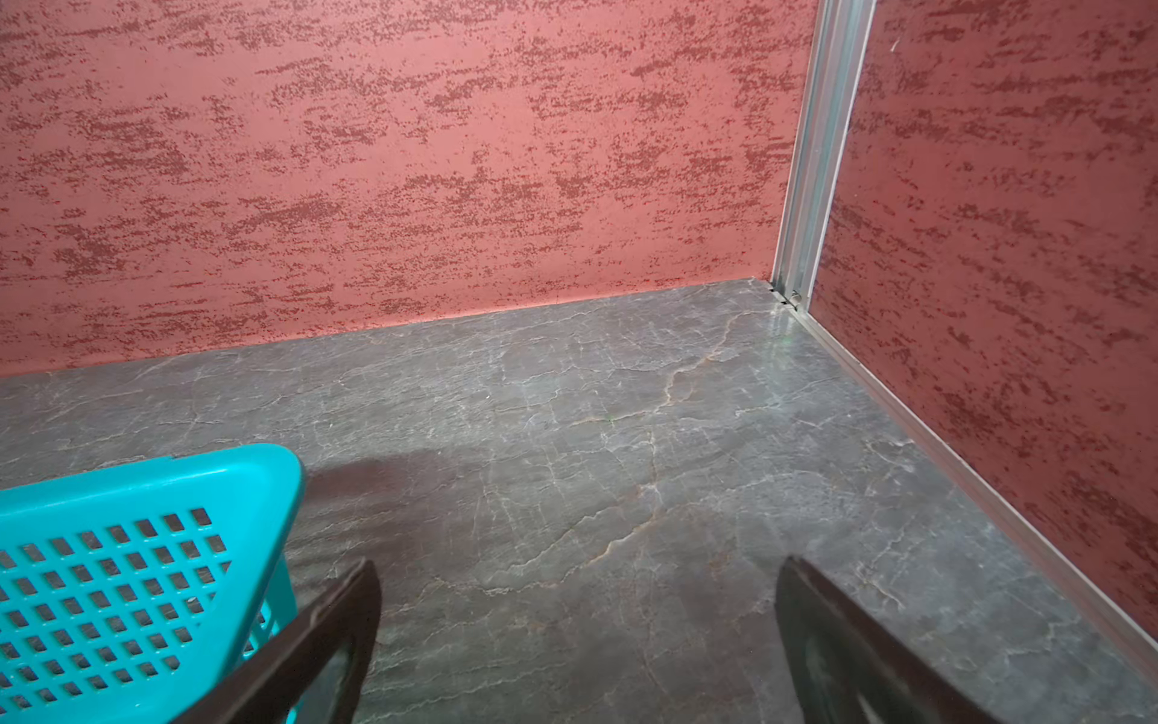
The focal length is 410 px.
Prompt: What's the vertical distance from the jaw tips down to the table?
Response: 12.0 centimeters.

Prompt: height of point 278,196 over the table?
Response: 13.8 centimeters.

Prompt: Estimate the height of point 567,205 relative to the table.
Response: 9.2 centimeters.

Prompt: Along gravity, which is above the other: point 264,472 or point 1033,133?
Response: Point 1033,133.

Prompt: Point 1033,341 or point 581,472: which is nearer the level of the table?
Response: Point 581,472.

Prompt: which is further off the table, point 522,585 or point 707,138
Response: Point 707,138.

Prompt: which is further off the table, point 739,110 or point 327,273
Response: Point 739,110.

